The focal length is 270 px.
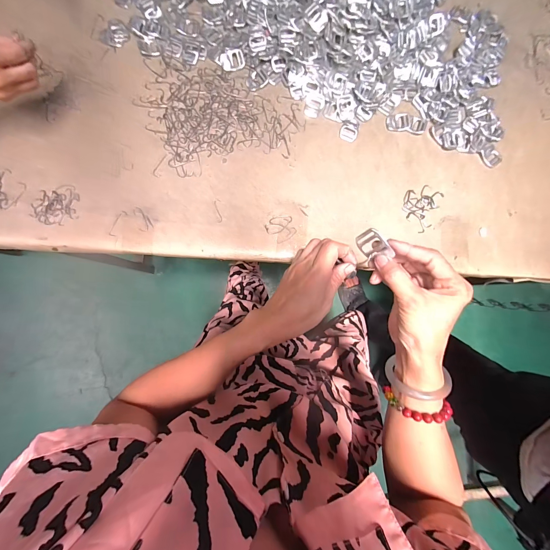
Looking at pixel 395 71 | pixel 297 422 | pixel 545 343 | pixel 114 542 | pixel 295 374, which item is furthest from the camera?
pixel 545 343

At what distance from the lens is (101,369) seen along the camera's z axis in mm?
1163

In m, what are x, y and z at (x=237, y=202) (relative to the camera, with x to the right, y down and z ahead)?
(-0.060, -0.118, 0.449)

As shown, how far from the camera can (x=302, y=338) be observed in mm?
584

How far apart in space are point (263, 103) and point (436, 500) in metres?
0.59

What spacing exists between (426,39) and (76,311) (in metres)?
1.48

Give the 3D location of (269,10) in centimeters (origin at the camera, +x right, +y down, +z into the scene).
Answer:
(-0.9, -43.2, 45.1)

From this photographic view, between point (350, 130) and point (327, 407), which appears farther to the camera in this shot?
point (350, 130)

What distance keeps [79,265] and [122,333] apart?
0.34 m

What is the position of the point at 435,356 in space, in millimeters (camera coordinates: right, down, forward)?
(156, 79, 266)

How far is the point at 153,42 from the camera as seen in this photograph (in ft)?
1.52

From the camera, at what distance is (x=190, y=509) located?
0.553ft

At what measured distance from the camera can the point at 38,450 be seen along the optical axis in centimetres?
20.8

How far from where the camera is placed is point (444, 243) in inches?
18.13

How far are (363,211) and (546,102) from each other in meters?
0.40

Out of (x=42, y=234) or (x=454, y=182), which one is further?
(x=454, y=182)

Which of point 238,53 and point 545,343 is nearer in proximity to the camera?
point 238,53

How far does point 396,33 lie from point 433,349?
52.0cm

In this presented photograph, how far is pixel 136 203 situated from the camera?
441 millimetres

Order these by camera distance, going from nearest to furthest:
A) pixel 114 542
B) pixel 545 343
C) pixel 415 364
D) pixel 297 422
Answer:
pixel 114 542
pixel 415 364
pixel 297 422
pixel 545 343

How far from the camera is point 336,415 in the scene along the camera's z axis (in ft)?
1.28

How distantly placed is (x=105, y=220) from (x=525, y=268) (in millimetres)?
699

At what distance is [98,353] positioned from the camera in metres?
1.16
